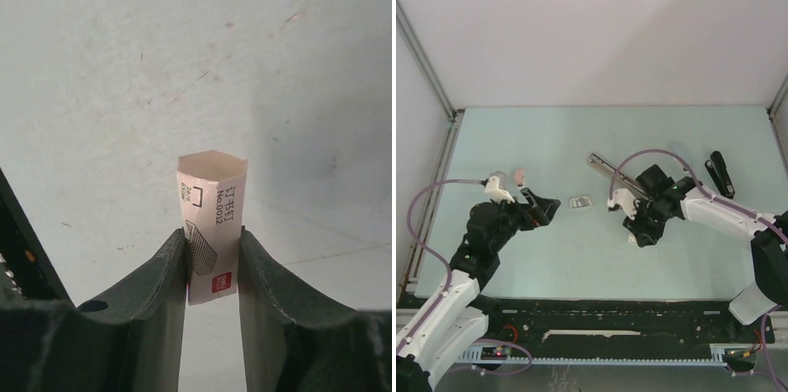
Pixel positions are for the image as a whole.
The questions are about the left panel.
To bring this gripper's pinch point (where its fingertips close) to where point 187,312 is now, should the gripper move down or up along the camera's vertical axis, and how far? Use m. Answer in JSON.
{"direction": "down", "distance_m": 0.062}

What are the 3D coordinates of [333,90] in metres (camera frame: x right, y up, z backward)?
(0.066, 0.051, -0.166)

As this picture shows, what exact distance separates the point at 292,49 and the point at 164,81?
65 millimetres

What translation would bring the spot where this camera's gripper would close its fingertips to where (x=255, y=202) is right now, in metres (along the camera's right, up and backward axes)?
(0.027, 0.013, -0.048)

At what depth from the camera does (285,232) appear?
0.660ft

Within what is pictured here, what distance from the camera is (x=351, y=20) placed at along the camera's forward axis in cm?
15.3

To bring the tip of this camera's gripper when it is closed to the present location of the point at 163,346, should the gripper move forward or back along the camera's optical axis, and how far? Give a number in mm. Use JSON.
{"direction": "back", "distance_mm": 76}

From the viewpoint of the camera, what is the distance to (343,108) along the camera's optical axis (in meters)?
0.168

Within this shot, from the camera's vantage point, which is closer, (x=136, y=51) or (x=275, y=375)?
(x=275, y=375)

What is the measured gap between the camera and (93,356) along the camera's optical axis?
0.042 m

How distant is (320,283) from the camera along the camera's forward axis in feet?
0.689

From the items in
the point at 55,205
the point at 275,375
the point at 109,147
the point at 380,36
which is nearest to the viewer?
the point at 275,375

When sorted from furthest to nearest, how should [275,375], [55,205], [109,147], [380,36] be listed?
[55,205] → [109,147] → [380,36] → [275,375]

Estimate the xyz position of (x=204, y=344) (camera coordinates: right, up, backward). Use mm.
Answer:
(6, -106, -249)

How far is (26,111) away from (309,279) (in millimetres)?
193

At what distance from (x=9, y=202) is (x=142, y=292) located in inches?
7.88

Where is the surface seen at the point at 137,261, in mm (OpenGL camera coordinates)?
(-38, -42, -232)

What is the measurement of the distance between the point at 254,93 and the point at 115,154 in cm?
8.5

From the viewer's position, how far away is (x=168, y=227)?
8.51 inches

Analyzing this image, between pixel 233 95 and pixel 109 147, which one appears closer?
pixel 233 95

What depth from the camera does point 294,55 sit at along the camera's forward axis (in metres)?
0.164

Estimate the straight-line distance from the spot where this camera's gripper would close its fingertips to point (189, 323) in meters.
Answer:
0.119

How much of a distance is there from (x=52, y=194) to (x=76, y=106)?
0.198ft

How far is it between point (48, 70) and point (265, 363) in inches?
7.25

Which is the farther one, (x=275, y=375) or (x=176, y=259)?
(x=176, y=259)

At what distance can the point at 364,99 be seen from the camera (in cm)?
16.5

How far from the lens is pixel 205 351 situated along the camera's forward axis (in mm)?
252
